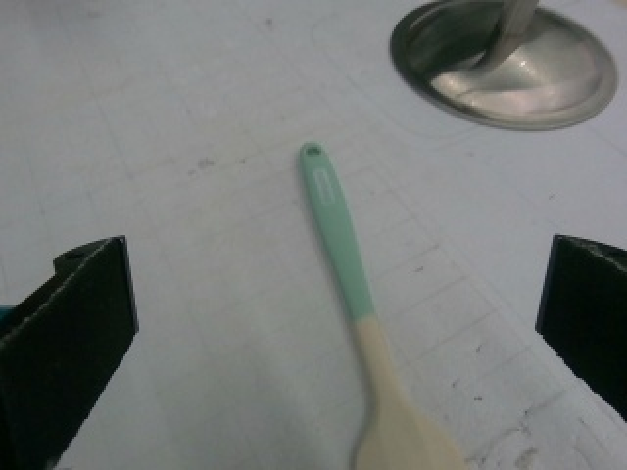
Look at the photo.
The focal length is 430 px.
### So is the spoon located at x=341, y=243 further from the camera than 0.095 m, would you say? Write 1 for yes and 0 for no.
1

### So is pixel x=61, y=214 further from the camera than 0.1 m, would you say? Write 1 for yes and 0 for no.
1

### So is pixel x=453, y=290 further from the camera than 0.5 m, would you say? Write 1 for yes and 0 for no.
0

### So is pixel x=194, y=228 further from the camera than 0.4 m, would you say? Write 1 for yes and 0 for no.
0

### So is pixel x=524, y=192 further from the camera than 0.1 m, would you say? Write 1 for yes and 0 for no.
1

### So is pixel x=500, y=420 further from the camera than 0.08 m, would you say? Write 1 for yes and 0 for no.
1

